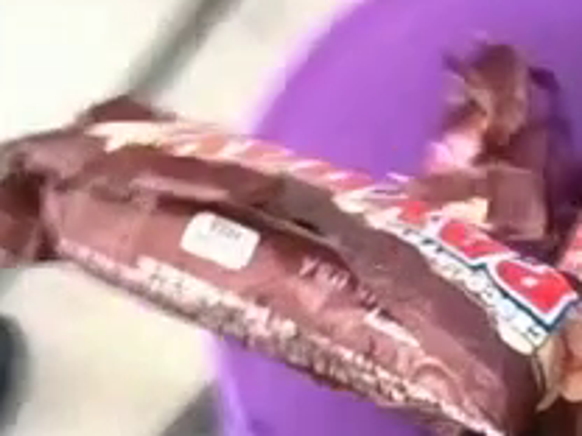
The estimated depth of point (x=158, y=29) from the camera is 1.8m.
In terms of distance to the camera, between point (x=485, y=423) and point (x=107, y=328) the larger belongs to point (x=107, y=328).
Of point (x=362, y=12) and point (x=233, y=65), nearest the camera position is point (x=362, y=12).
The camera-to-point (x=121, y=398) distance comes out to 1.7m.
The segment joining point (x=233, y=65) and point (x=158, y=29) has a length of 0.2m.
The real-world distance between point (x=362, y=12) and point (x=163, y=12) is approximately 1.7m.
